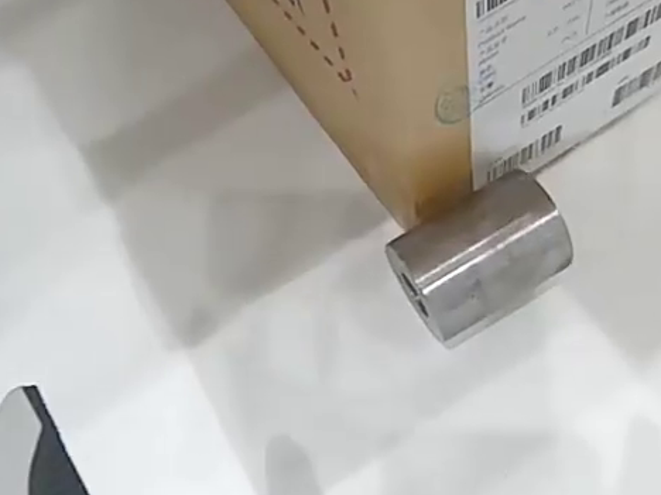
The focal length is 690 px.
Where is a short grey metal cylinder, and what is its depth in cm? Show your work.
Location: (475, 264)
Edges: (409, 300), (559, 211)
Span in the image = sqrt((559 - 409)**2 + (300 - 211)**2) = 174 px
Physical span ~ 5.8 cm
Distance = focal length * physical span / span in the image = 690 * 5.8 / 174 = 23.0 cm
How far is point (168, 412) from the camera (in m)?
0.25
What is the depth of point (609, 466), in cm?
22.3
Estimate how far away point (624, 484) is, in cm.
22.0
